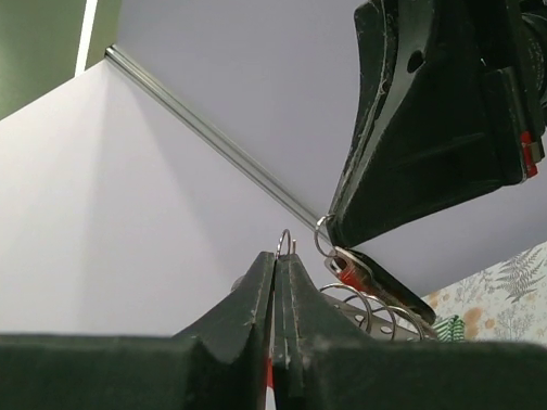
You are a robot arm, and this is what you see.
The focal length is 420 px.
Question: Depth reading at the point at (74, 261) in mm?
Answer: 741

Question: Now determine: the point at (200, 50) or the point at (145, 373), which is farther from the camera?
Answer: point at (200, 50)

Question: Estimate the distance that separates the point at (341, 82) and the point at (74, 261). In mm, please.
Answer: 584

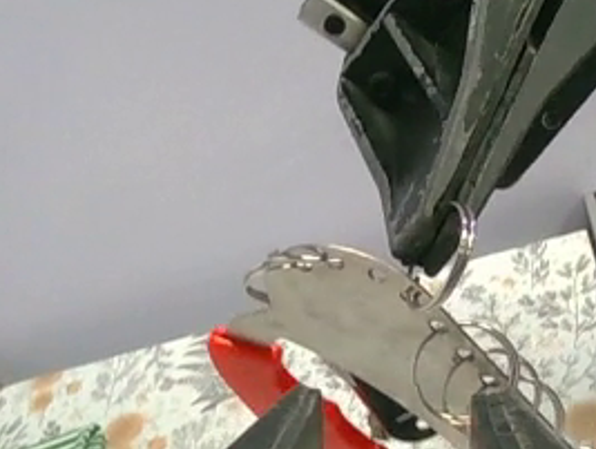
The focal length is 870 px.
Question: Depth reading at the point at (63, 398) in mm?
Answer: 943

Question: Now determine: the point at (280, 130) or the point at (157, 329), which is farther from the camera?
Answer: point at (157, 329)

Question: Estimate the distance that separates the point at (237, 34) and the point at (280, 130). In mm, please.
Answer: 100

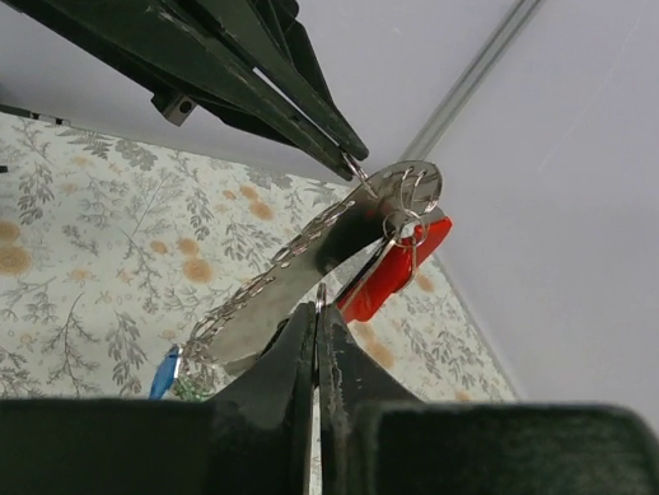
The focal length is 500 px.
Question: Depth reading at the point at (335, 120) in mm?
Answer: 176

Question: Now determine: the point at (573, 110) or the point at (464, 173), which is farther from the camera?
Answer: point at (464, 173)

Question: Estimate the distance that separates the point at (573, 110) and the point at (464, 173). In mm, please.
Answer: 217

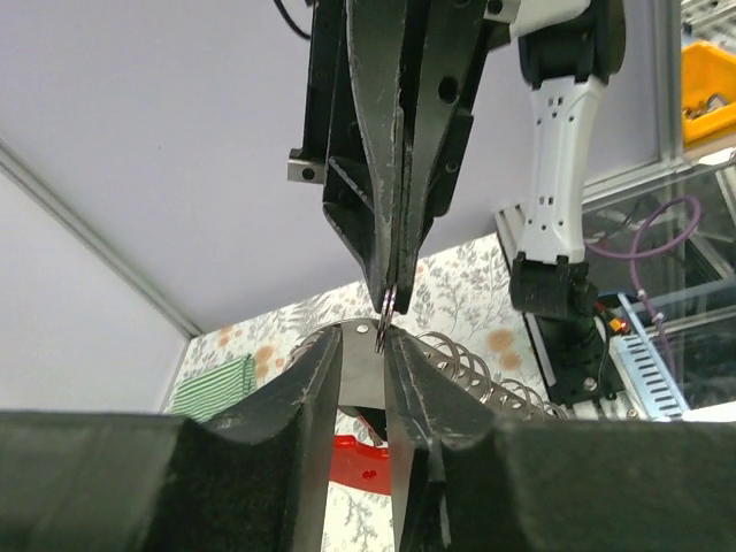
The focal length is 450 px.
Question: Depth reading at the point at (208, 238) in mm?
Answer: 890

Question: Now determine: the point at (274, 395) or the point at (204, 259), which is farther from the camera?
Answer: point at (204, 259)

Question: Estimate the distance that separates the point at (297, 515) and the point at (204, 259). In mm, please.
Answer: 923

